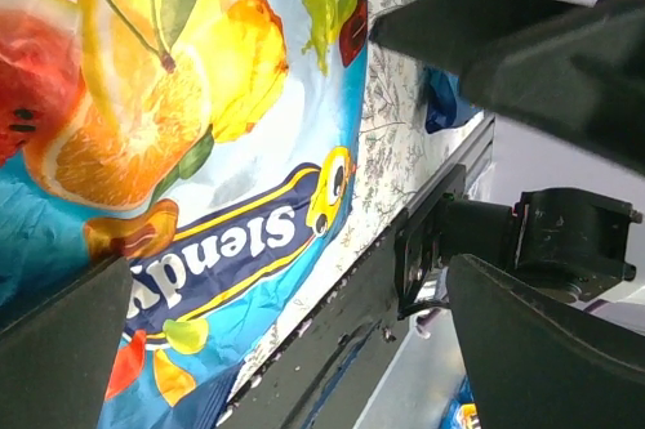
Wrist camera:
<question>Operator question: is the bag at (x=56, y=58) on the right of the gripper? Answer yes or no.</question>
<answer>no</answer>
